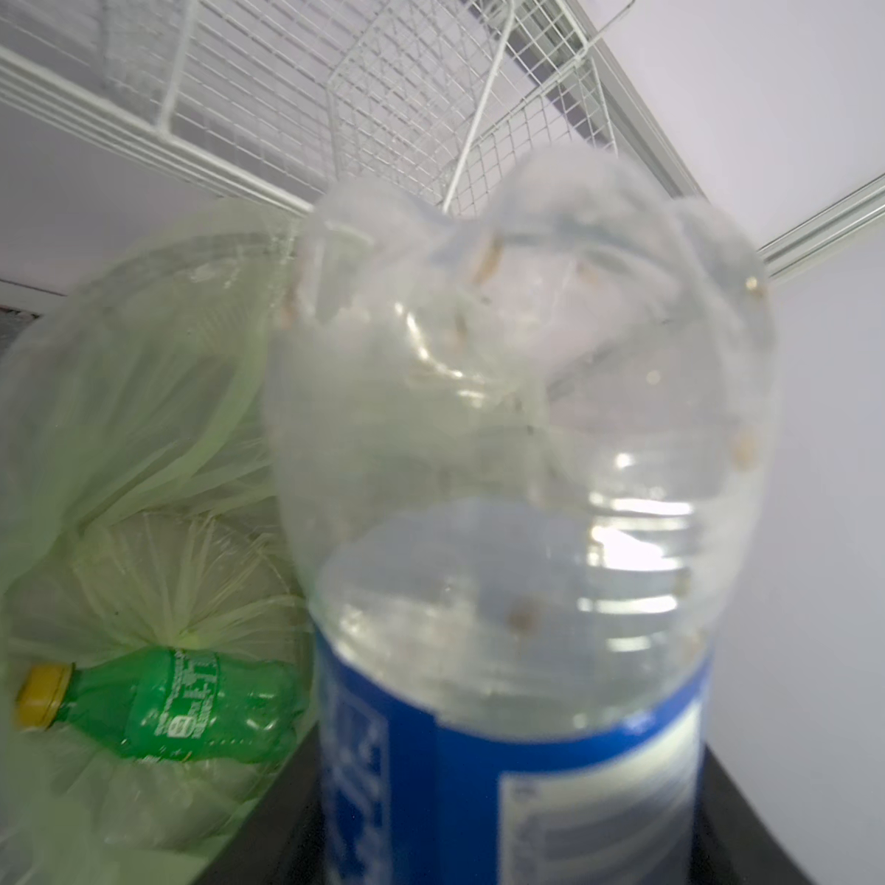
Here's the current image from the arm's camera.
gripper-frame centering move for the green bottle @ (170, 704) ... left: 18.9 cm, down: 18.0 cm
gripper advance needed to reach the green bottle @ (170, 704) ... 13.5 cm
